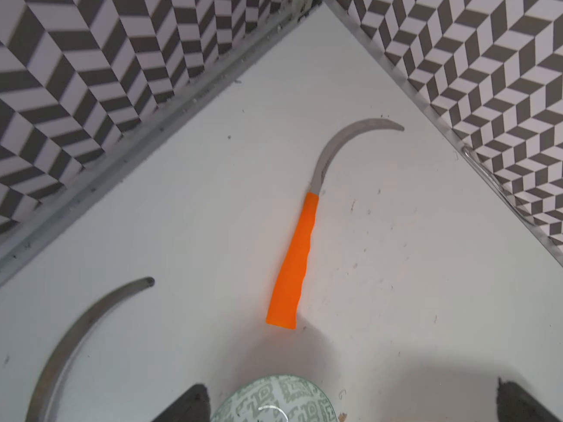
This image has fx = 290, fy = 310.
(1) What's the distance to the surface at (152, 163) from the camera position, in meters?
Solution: 0.347 meters
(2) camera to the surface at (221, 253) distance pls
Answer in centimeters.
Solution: 33.2 centimeters
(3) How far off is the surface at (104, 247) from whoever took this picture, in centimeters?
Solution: 32.2 centimeters
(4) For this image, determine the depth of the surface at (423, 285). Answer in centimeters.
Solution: 36.0 centimeters
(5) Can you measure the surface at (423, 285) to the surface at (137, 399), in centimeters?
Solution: 33.7 centimeters
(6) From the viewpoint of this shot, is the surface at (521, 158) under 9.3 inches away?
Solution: no
